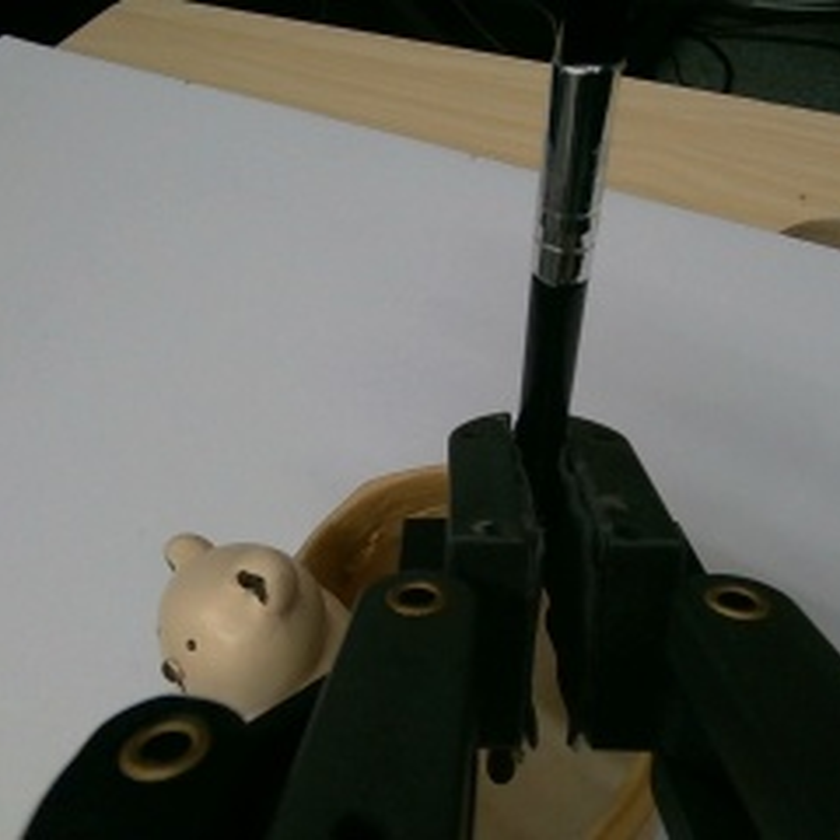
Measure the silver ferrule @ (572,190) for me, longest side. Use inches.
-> 0.9 in.
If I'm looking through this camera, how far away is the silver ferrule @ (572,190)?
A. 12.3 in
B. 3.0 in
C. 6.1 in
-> B. 3.0 in
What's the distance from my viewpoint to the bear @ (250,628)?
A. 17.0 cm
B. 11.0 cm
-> B. 11.0 cm
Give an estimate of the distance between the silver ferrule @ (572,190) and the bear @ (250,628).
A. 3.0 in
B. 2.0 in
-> A. 3.0 in
